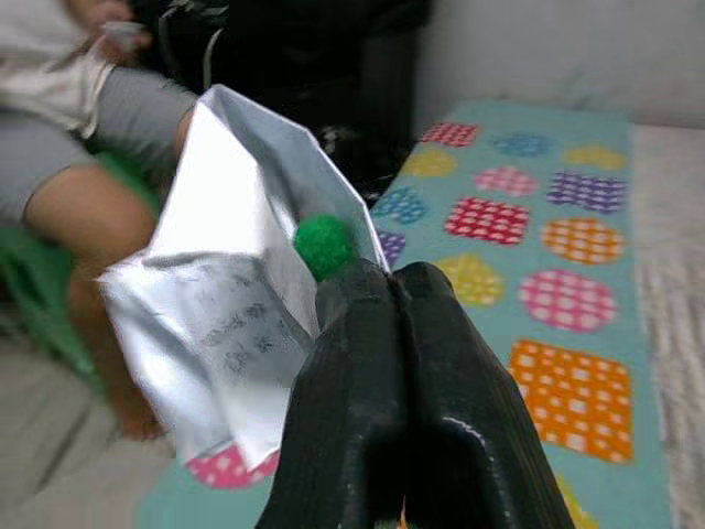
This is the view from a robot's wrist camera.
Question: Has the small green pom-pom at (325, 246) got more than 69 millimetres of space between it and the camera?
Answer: Yes.

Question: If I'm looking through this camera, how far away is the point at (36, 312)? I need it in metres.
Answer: Somewhere near 0.971 metres.

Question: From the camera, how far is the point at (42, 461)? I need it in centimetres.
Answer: I'd estimate 92.7 centimetres.

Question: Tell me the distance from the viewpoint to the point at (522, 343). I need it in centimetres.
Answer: About 57.5 centimetres from the camera.

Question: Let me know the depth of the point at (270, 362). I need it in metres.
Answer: Approximately 0.102 metres.

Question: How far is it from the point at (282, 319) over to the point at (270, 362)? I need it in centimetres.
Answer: 1.1 centimetres

